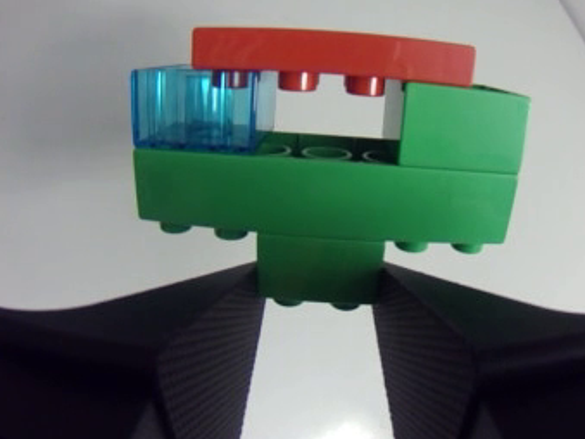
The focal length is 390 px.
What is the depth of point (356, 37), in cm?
8.8
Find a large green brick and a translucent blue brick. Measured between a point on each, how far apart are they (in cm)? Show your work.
Large green brick: pixel (463, 132), depth ≈ 8.7 cm
Translucent blue brick: pixel (202, 109), depth ≈ 9.0 cm
Offset across the image ≈ 6.1 cm
Depth offset = 9.0 − 8.7 = 0.3 cm
Straight-line distance = √(offset across the image² + depth offset²) = √(6.1² + 0.3²) = 6.1 cm
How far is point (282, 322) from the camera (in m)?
0.23
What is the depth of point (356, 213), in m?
0.09
